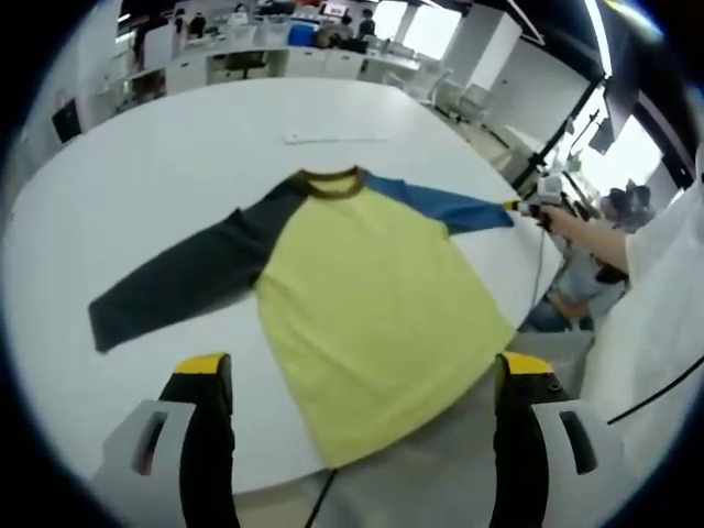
Estimate how far the surface at (x=492, y=185) lies from the surface at (x=325, y=172) in the physical scene. [cm] A rough figure will do. Spell it out.
Answer:
Fifty-five centimetres
Estimate how far the surface at (x=397, y=337) lies from the surface at (x=472, y=329) in the physical scene. [cm] A rough figure will do. Spell it out.
Answer:
Fourteen centimetres
Estimate how far the surface at (x=191, y=224) lies from the surface at (x=439, y=250) in the physical scene. [cm] A rough figure will do. Spell it out.
Answer:
Forty-three centimetres
Is the separation between the surface at (x=191, y=224) and the camera under 45 centimetres? Yes or no?
Answer:
Yes
Estimate the distance from the camera to the surface at (x=237, y=321). [cm] A rough figure will do. Spell it out.
Answer:
Twenty-five centimetres
Work out whether the surface at (x=325, y=172) or the surface at (x=492, y=185) is the more distant one.
Answer:
The surface at (x=492, y=185)
Farther one, the surface at (x=439, y=250) or the surface at (x=472, y=329)?
Answer:
The surface at (x=439, y=250)
Give me the range from the camera to the surface at (x=397, y=337). [cm] A rough figure will do. Spell it out.
Answer:
Thirty centimetres
